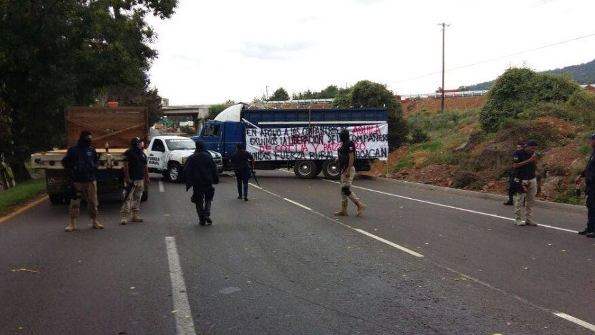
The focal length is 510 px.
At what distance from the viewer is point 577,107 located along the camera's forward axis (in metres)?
19.8

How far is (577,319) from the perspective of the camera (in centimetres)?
490

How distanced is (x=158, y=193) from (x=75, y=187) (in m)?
7.07

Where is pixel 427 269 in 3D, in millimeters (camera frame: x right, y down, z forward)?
(1730, 1358, 6766)

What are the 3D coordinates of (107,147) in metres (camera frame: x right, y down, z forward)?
(-4.62, -0.49, 12.30)

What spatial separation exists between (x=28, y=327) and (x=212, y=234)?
15.0ft

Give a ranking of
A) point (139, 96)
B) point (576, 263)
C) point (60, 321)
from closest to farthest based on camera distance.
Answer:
point (60, 321) < point (576, 263) < point (139, 96)

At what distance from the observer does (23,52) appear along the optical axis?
15.7 m

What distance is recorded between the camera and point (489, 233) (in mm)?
9434

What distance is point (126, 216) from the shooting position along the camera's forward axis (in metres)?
10.4

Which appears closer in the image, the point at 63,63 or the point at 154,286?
the point at 154,286

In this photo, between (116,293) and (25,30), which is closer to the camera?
(116,293)

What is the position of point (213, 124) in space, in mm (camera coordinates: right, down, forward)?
(-3951, -1998, 23753)

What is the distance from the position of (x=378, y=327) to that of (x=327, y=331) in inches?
19.0

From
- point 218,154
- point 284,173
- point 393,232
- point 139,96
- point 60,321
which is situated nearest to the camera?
point 60,321

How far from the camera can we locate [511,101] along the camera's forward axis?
2297cm

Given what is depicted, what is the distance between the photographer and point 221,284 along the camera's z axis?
5.96m

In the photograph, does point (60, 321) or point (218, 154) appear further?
point (218, 154)

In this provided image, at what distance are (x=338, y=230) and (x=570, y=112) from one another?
1472cm

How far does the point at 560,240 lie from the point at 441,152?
49.9 ft

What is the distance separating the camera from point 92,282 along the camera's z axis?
19.9ft

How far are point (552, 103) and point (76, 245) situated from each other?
20.3 meters

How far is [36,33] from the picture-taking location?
16.4 m
